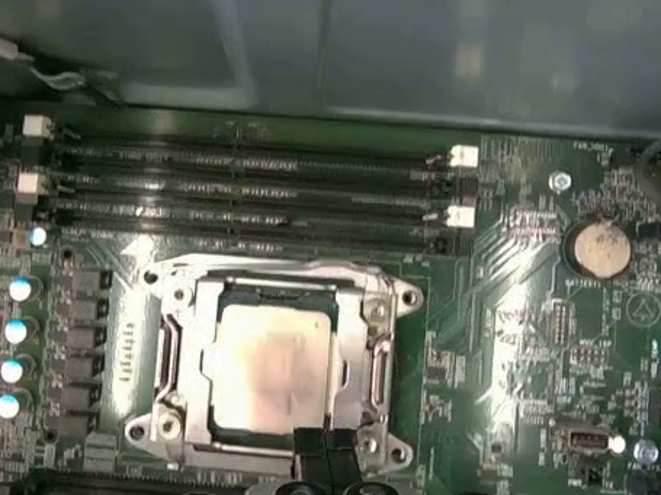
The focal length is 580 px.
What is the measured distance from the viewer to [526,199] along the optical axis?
215 millimetres

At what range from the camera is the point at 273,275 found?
0.206 meters

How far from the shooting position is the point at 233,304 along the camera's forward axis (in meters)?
0.202

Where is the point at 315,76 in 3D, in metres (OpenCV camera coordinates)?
(-0.004, -0.052, 0.173)

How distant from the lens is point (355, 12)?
0.422 feet

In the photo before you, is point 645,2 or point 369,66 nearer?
point 645,2

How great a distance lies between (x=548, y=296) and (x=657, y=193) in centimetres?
5.0

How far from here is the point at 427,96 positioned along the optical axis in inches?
7.37

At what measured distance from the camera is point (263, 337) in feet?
0.654

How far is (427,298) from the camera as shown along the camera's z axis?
211mm

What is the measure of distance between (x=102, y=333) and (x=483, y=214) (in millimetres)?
144

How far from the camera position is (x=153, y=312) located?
0.205 metres

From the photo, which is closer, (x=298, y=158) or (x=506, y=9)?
(x=506, y=9)

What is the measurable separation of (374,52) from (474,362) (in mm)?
117

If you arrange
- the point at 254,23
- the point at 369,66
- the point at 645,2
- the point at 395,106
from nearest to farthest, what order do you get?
the point at 645,2
the point at 254,23
the point at 369,66
the point at 395,106

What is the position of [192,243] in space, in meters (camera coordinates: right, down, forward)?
(-0.050, -0.002, 0.207)

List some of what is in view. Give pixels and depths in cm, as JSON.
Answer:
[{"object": "round coin battery", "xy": [599, 248], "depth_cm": 20.9}, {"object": "cpu cover", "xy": [379, 333], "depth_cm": 20.4}, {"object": "green circuit board", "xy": [526, 359], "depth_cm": 21.2}]

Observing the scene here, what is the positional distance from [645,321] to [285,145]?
14.5cm
